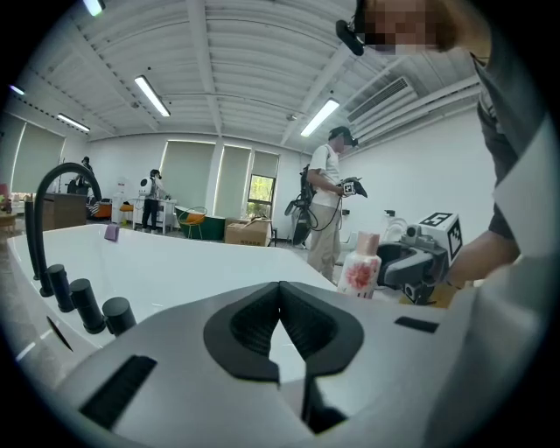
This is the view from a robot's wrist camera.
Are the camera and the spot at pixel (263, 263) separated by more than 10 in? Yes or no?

yes

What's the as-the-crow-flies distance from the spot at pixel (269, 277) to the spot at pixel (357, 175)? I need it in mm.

about 3021 mm

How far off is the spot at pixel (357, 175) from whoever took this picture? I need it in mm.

about 2575 mm

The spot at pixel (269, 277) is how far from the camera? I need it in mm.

about 457 mm

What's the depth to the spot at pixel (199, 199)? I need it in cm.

about 310.5 cm

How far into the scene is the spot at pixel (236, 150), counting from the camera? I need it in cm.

about 324.5 cm

